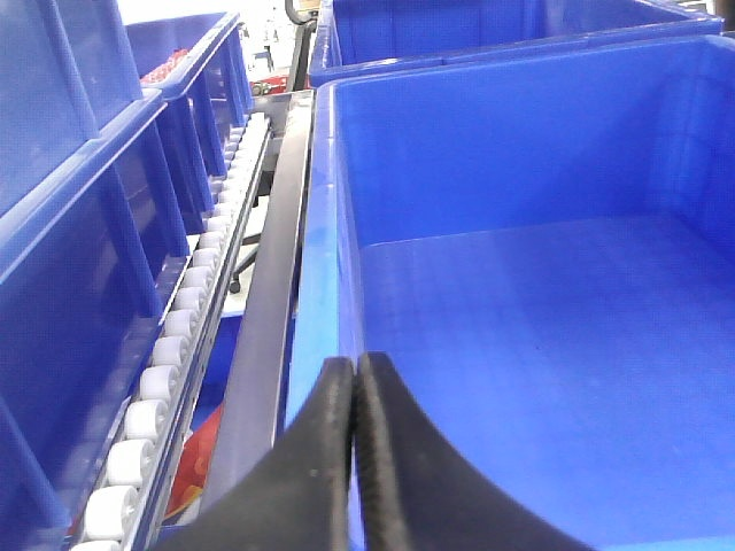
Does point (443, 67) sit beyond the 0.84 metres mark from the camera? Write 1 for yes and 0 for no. 0
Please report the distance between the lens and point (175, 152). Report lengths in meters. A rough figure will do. 0.58
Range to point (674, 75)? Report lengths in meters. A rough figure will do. 0.46
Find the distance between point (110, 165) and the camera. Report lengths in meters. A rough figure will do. 0.41
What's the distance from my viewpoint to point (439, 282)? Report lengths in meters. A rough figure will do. 0.48
